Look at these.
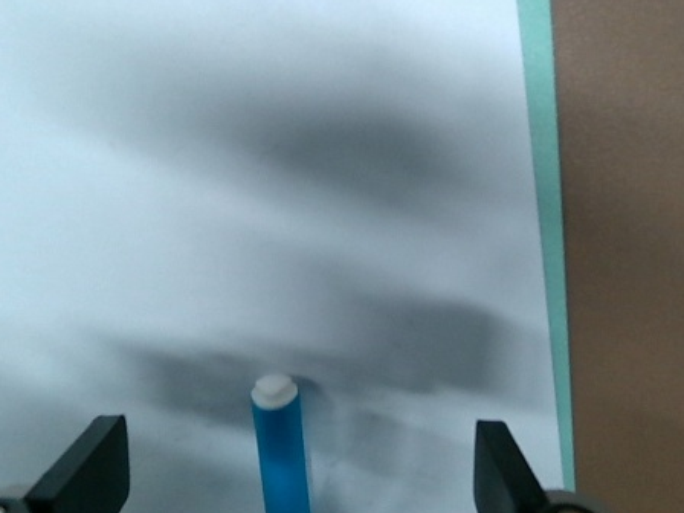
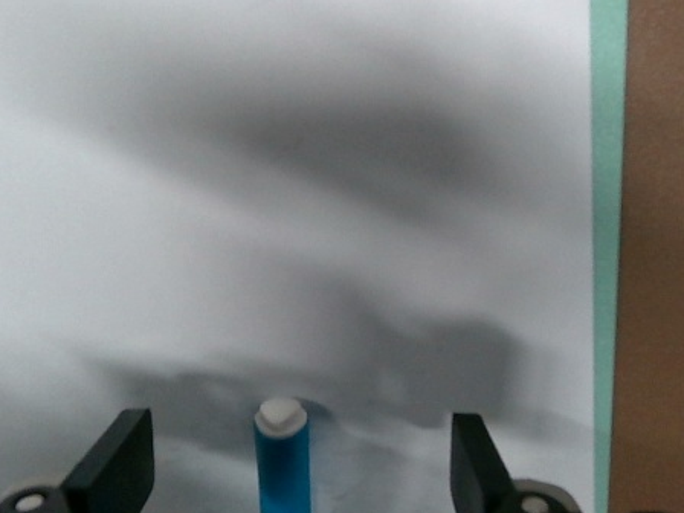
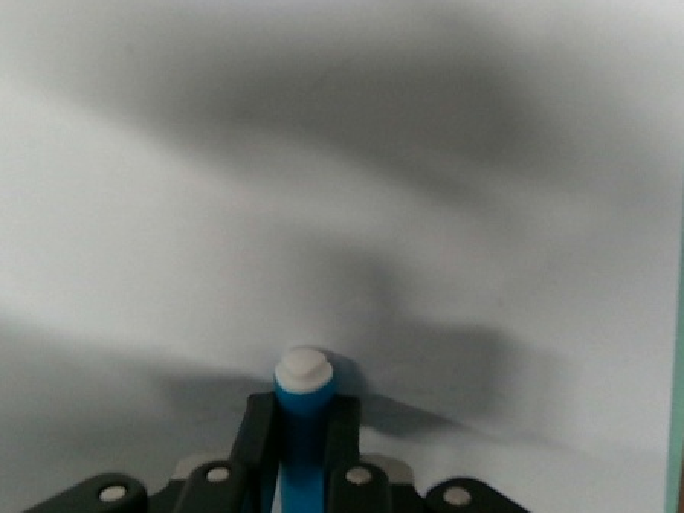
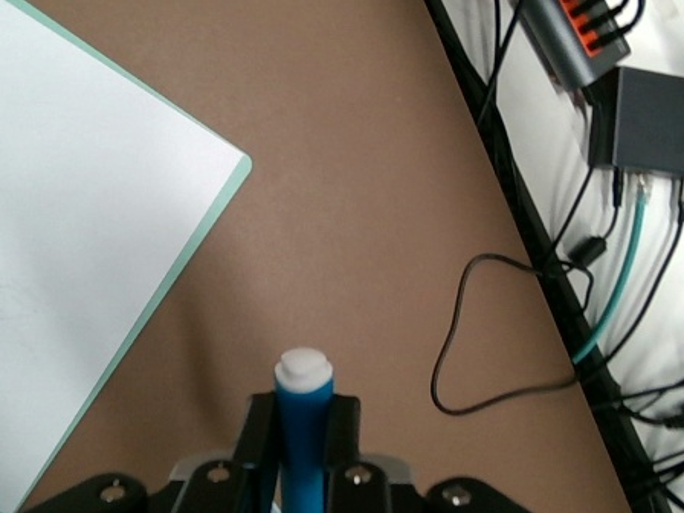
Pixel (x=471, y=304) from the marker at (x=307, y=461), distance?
~0.345 m

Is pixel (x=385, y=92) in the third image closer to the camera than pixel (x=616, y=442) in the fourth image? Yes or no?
Yes

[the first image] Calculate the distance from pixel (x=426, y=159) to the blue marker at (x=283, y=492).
~0.118 m

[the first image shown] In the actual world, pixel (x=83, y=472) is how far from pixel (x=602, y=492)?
~0.173 m

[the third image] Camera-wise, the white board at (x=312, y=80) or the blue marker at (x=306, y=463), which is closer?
The white board

